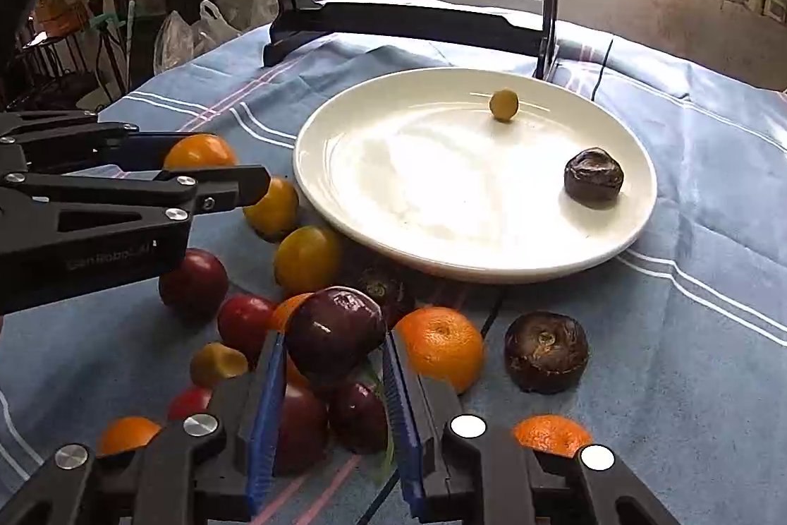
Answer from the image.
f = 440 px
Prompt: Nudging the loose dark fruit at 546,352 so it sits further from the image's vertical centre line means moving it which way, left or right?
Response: right

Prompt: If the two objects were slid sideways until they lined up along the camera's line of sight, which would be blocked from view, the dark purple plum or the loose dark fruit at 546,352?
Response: the loose dark fruit

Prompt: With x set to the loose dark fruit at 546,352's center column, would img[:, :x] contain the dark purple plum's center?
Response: yes

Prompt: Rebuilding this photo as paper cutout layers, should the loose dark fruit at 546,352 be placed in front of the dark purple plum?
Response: no

